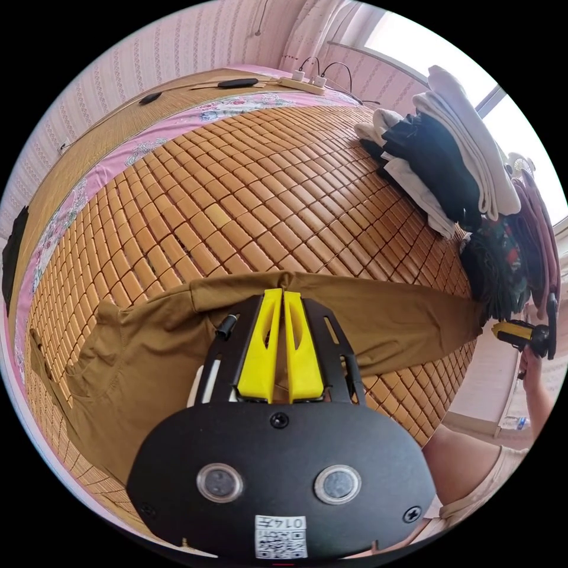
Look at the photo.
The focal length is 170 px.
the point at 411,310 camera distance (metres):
0.237
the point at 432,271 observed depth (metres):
0.279
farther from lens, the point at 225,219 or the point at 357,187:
point at 357,187
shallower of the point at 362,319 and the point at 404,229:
point at 362,319
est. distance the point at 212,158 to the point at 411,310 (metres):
0.449
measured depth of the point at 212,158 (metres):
0.237
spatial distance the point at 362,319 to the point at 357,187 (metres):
0.257
